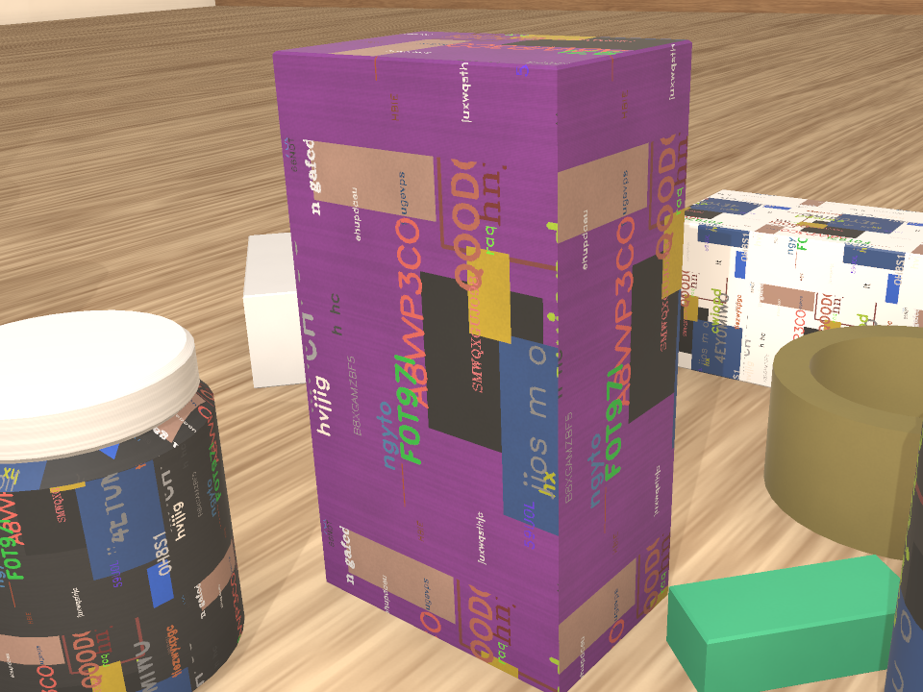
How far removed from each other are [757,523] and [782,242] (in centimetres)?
14.2

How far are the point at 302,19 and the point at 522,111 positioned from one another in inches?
115.42

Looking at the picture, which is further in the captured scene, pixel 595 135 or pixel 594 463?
pixel 594 463

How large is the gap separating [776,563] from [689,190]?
1.802 feet

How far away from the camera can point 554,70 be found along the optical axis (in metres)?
0.226

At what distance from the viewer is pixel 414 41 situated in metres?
0.293

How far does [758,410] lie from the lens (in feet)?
1.510

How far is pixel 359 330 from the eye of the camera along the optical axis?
29.6 centimetres

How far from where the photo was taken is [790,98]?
128.6cm

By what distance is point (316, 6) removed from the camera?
355.2cm

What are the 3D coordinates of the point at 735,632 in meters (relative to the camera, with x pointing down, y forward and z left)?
(0.079, 0.283, -0.076)

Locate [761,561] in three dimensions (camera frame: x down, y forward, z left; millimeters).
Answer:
(74, 351, -103)

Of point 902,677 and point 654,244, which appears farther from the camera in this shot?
point 654,244

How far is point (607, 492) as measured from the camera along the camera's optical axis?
0.939 ft

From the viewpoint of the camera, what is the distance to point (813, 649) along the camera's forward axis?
0.288m

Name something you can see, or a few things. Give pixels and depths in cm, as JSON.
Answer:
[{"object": "box", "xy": [784, 625], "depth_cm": 28.5}]

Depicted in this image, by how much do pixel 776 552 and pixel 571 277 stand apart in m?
0.162

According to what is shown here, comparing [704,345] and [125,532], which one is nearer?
[125,532]
